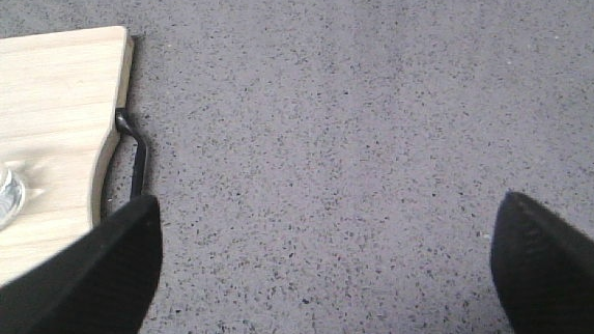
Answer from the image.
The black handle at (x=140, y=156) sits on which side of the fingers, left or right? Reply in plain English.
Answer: The black handle at (x=140, y=156)? left.
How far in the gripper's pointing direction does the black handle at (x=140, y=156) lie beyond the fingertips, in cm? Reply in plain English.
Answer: Close to 21.0 cm.
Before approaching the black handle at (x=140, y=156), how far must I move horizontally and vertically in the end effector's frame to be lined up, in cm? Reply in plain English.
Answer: The gripper should go 12.9 cm to the left and 9.0 cm down.
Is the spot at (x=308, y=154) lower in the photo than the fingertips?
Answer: No.
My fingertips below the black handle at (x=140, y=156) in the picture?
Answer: Yes.
